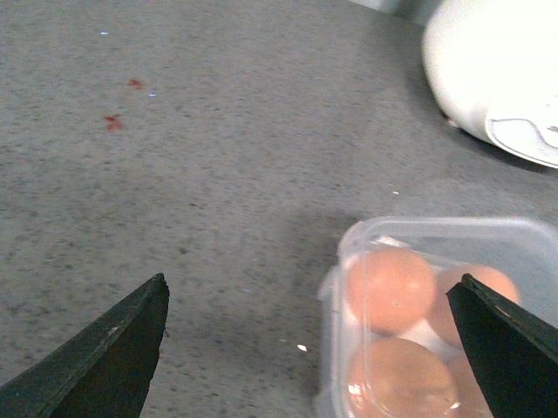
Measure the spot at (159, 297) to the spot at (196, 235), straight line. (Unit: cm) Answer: Approximately 11.5 centimetres.
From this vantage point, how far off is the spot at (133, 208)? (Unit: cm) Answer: Approximately 20.6 centimetres.
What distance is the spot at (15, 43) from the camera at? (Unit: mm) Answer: Approximately 265 millimetres.
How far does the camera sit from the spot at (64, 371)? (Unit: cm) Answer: Approximately 6.3 centimetres.
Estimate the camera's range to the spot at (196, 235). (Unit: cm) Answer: Approximately 20.7 centimetres.
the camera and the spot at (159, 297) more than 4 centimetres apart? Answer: Yep.
